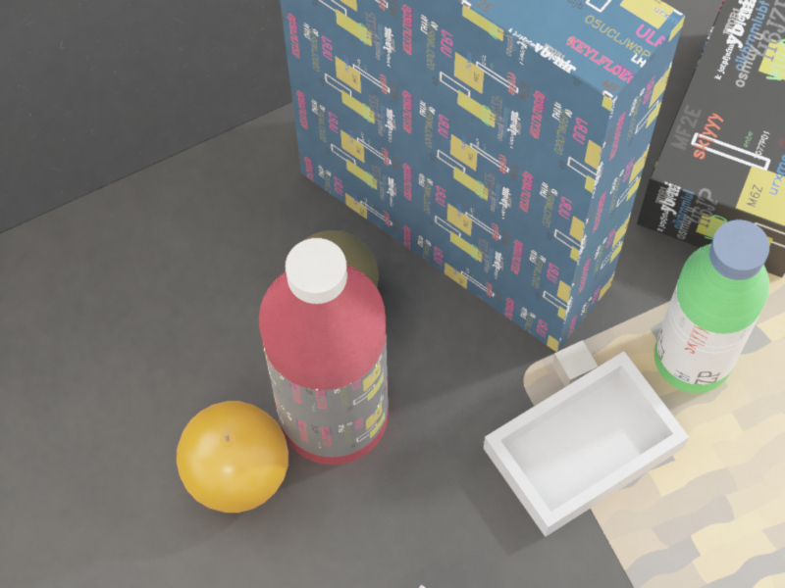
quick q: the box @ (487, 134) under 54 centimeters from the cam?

no

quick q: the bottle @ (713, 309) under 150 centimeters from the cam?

yes

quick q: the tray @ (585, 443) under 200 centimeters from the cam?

yes

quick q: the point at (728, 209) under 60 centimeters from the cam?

no

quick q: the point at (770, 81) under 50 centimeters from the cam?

no

